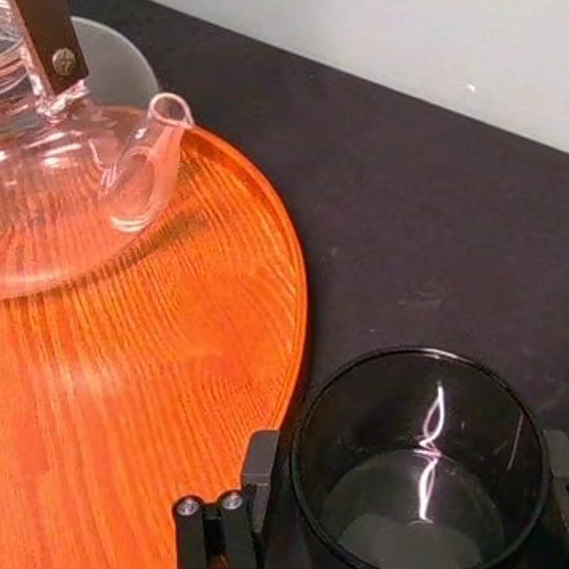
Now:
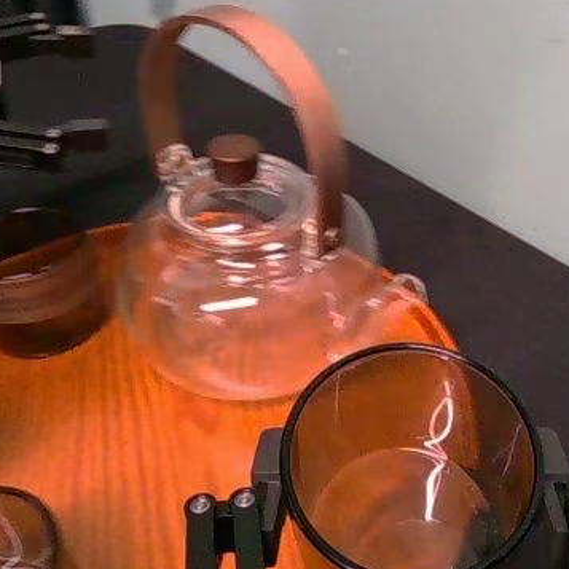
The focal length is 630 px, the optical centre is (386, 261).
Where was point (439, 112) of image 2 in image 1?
out of view
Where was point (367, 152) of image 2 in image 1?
[181, 12]
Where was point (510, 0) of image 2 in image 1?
out of view
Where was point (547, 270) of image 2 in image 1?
[392, 105]
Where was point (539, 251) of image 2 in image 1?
[382, 87]
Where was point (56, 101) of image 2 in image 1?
out of view
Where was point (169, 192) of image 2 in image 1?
out of view
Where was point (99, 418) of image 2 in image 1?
out of view
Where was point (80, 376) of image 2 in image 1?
out of view
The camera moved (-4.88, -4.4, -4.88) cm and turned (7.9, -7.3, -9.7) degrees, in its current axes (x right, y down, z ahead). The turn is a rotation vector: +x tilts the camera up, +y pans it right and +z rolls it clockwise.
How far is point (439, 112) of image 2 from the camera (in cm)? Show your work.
In image 1: out of view, so can't triangulate
Depth ≈ 49.9 cm
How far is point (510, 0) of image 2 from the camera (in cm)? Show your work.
In image 1: out of view, so can't triangulate
Depth ≈ 40.6 cm
